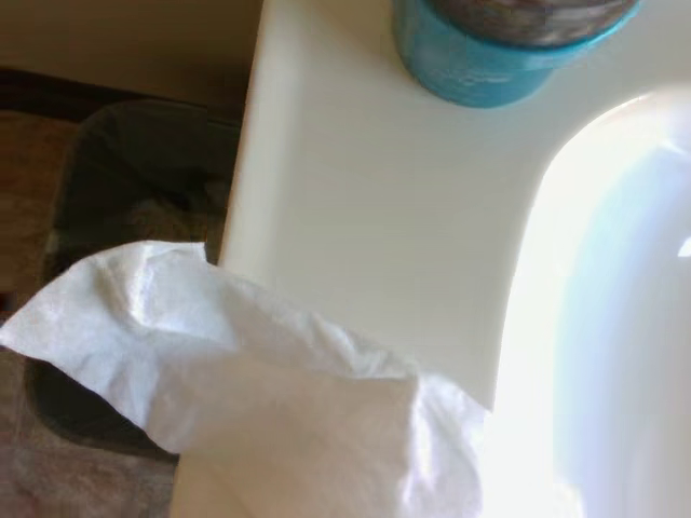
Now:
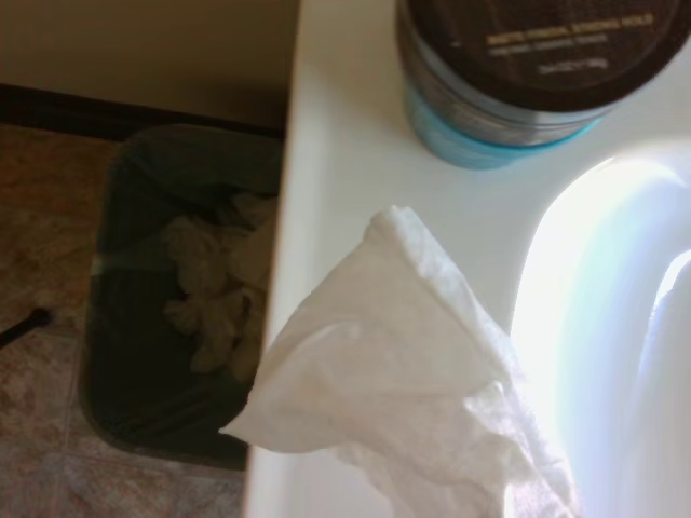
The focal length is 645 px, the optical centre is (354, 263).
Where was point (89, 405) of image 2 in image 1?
[37, 392]
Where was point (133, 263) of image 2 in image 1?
[94, 244]
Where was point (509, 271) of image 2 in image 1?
[504, 231]
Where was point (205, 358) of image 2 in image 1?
hidden
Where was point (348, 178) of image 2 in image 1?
[324, 113]
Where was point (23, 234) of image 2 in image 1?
out of view
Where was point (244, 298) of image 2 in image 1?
hidden
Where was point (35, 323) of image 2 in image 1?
out of view
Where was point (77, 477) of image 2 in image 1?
[26, 472]
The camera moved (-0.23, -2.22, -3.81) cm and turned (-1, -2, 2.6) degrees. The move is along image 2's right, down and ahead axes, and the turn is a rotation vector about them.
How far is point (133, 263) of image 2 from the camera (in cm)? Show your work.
Same point in image 1: (94, 244)
Lens distortion: small
With the camera's turn undone = (94, 244) rotated by (1, 2, -2.6) degrees = (119, 244)
Shift in y = 244 - 263 = -19 px
Pixels from centre = 244 - 263 = -19 px
Depth = (focal length * move down - pixels from centre * move ahead) / shift = (645 * (-2.22) - (-19) * (-3.81)) / (-19) = (-1431.9 - 72.39) / (-19) = -1504.29 / (-19) = 79.2 cm
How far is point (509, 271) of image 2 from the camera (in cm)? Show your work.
Same point in image 1: (504, 231)
Lens distortion: small
With the camera's turn undone = (504, 231) rotated by (1, 2, -2.6) degrees = (526, 212)
Shift in y = 212 - 271 = -59 px
Pixels from centre = 212 - 263 = -51 px
Depth = (focal length * move down - pixels from centre * move ahead) / shift = (645 * (-2.22) - (-51) * (-3.81)) / (-59) = (-1431.9 - 194.31) / (-59) = -1626.21 / (-59) = 27.6 cm
